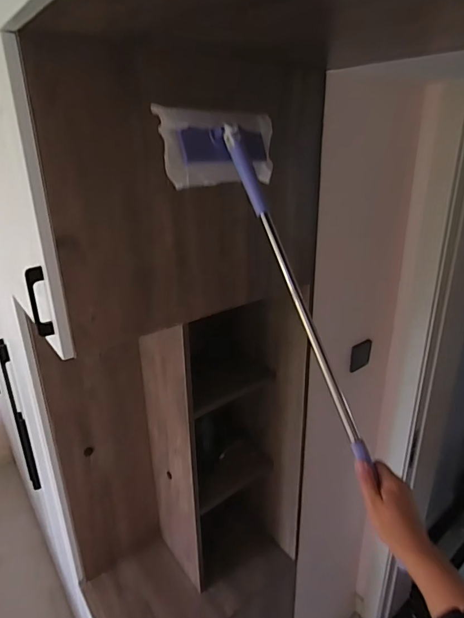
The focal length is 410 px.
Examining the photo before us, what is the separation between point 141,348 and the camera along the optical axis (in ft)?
3.858

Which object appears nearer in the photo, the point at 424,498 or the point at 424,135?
the point at 424,135

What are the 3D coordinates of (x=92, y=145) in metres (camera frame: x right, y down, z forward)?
(-0.202, -0.239, 0.593)

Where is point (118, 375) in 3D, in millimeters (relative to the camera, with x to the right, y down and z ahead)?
(-319, 186, 1169)

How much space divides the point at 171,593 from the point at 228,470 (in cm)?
40.0

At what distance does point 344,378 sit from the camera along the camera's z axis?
1.465m

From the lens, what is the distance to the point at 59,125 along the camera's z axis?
55.5 centimetres

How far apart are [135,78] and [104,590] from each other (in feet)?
4.689

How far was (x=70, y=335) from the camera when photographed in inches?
26.53

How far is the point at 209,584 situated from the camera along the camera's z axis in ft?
4.238

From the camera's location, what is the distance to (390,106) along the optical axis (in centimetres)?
110.1

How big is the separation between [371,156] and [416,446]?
3.177ft

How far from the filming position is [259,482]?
1.349 m

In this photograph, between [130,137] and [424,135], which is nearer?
[130,137]

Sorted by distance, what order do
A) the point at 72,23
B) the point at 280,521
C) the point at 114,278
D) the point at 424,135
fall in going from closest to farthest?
the point at 72,23, the point at 114,278, the point at 424,135, the point at 280,521

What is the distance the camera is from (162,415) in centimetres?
117.8

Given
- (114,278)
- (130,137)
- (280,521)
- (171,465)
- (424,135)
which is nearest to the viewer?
(130,137)

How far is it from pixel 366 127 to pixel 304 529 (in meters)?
1.739

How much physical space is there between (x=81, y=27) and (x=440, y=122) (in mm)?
905

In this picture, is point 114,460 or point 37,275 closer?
point 37,275

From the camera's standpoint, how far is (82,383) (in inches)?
43.69

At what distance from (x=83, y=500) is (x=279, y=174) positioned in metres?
1.078

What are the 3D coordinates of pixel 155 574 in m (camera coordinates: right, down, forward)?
(-0.245, 0.859, 1.364)
